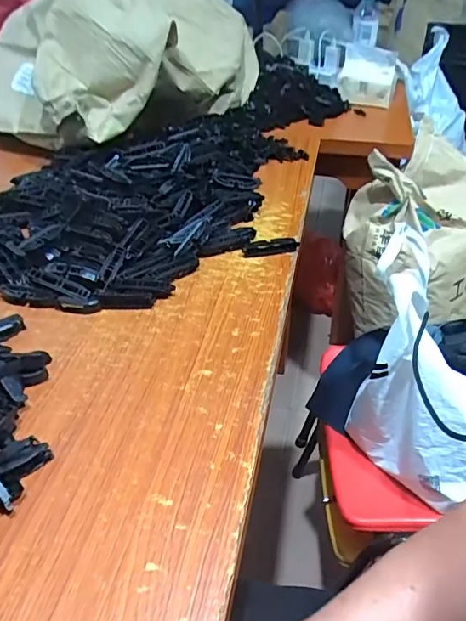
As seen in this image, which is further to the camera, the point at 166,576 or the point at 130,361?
the point at 130,361

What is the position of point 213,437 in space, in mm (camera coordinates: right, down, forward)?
(-18, 123, 456)

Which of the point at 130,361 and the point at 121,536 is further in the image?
the point at 130,361

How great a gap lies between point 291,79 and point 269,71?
0.050 meters

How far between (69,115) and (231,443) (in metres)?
0.661

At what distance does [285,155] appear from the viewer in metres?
0.956

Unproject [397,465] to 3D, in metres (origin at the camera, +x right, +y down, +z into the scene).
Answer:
(0.211, 0.200, 0.587)

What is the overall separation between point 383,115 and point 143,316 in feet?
2.941

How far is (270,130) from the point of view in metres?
1.057

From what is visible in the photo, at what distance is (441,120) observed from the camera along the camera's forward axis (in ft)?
4.636

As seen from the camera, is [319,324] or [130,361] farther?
[319,324]

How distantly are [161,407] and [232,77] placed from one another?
829 millimetres

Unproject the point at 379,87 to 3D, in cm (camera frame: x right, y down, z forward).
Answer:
(34.4, -51.1, 118.0)

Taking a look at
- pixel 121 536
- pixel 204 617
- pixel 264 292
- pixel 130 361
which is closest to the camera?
pixel 204 617

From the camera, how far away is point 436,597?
27.7cm

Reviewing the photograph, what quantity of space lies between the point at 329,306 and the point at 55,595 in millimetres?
1205

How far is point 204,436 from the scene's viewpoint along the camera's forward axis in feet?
1.501

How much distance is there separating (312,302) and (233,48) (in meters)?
0.695

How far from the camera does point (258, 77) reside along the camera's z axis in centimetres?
114.8

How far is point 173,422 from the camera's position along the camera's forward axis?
1.557 feet

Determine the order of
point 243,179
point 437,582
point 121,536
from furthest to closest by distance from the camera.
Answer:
point 243,179
point 121,536
point 437,582

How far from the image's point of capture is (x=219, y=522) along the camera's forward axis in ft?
1.268

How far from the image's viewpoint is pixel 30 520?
39.8 centimetres
